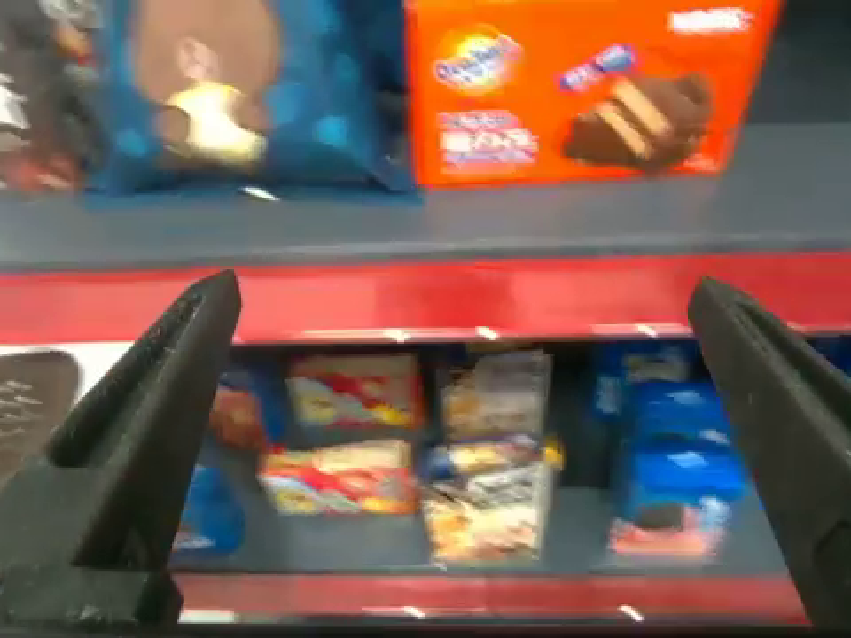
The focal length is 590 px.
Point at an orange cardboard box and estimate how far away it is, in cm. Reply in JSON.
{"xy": [573, 89], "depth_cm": 30.0}
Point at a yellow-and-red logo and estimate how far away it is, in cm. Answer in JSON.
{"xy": [479, 52], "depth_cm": 28.5}
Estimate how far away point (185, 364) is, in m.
0.095
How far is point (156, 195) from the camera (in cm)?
34.1
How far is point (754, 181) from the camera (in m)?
0.333
